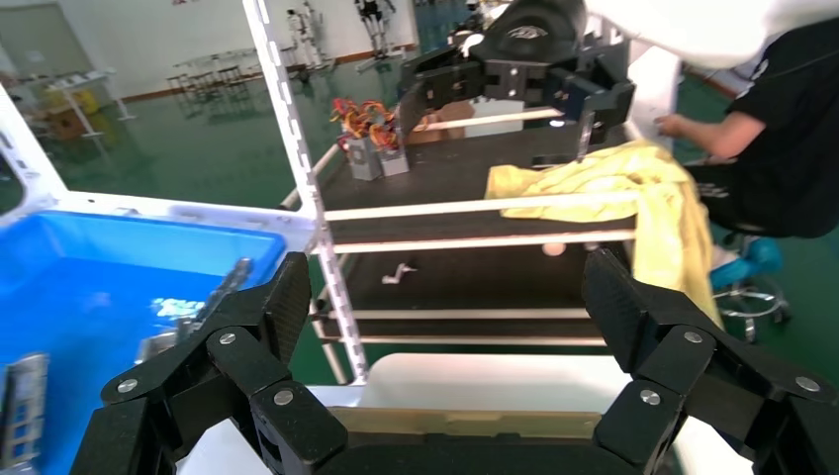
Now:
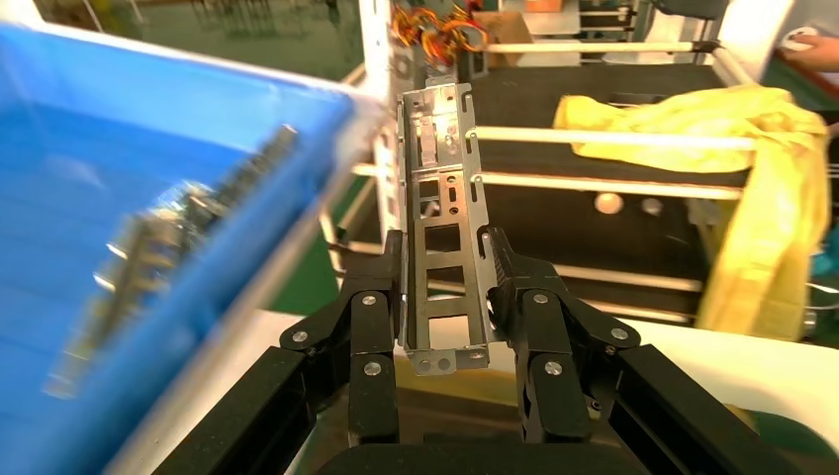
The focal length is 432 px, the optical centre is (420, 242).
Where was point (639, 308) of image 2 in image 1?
[581, 337]
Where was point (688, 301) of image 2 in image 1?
hidden
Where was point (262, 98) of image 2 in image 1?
[222, 241]
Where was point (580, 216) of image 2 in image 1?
[530, 261]
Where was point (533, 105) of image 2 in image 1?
[471, 174]
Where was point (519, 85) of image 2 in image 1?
[455, 158]
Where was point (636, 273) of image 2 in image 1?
[579, 307]
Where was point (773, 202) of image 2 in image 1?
[660, 239]
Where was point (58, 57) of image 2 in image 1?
[80, 226]
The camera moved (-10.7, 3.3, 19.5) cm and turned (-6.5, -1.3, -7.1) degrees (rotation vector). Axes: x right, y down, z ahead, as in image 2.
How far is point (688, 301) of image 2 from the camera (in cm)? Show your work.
Match in image 1: hidden, so can't triangulate
Depth by eye ≈ 134.5 cm
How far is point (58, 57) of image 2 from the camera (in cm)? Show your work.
Match in image 1: (80, 226)
Lens distortion: small
Without the rotation = (80, 226) rotated by (6.5, 1.3, 7.1) degrees = (98, 136)
Disparity in y = 136 - 57 = 79 px
Pixels from centre = 136 - 242 = -106 px
Depth = (focal length * move down - pixels from centre * move ahead) / disparity = (432 * 3.3 - (-106) * 19.5) / 79 = (1425.6 - (-2067)) / 79 = 3492.6 / 79 = 44.2 cm
